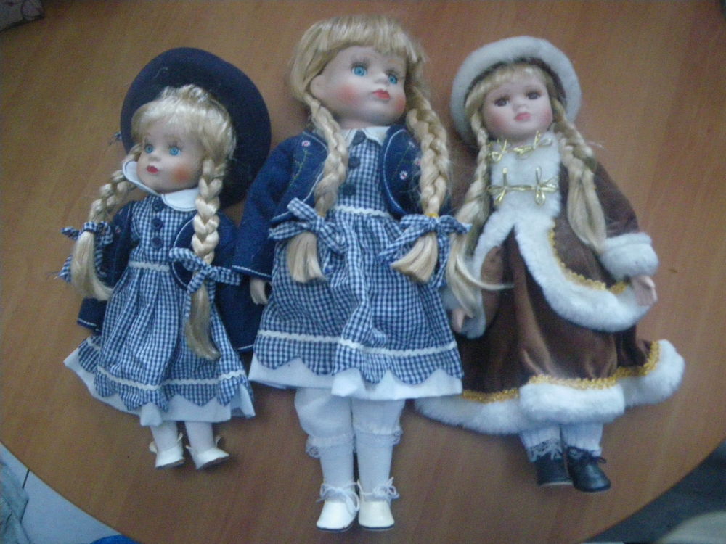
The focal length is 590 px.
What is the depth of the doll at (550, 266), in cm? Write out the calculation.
Endpoints: (579, 82), (536, 479)
Real span ≈ 31.1 cm
Span in the image = √((579 − 536)² + (479 − 82)²) = 399 px
Depth = focal length × real span ÷ span in the image = 590 × 31.1 ÷ 399 = 46.0 cm
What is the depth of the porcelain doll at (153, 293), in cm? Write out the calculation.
Endpoints: (182, 47), (158, 468)
Real span ≈ 34.6 cm
Span in the image = √((182 − 158)² + (468 − 47)²) = 422 px
Depth = focal length × real span ÷ span in the image = 590 × 34.6 ÷ 422 = 48.4 cm
